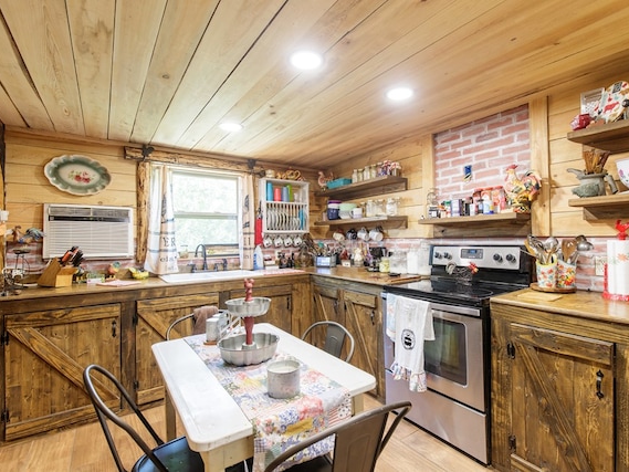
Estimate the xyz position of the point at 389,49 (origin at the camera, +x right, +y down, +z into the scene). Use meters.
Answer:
(0.37, -0.91, 1.61)

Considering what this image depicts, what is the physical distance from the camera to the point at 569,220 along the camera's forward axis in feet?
6.66

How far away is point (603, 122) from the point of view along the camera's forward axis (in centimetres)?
171

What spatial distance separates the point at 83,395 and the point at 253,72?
2561 mm

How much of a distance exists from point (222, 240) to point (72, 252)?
1.35 meters

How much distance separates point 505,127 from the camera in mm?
2388

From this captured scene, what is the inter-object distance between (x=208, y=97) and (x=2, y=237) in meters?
2.00

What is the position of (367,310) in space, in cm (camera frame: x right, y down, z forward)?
(44, 60, 270)

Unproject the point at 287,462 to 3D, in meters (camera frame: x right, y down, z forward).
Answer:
(-0.08, 0.72, 1.06)

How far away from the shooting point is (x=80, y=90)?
2.07m

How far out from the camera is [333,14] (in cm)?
137

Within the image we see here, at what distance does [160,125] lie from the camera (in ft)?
8.86

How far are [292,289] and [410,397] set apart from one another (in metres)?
1.50

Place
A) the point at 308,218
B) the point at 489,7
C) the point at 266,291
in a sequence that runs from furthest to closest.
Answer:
the point at 308,218 → the point at 266,291 → the point at 489,7

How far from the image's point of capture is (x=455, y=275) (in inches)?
100

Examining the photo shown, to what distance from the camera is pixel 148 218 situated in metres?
3.28

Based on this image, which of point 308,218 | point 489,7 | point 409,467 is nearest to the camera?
point 489,7

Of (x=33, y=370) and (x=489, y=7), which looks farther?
(x=33, y=370)

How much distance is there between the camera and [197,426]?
3.26 feet

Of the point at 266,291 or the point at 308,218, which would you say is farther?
the point at 308,218

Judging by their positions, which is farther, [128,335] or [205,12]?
[128,335]

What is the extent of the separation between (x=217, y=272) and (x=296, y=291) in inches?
34.3

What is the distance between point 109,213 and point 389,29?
2.85 meters
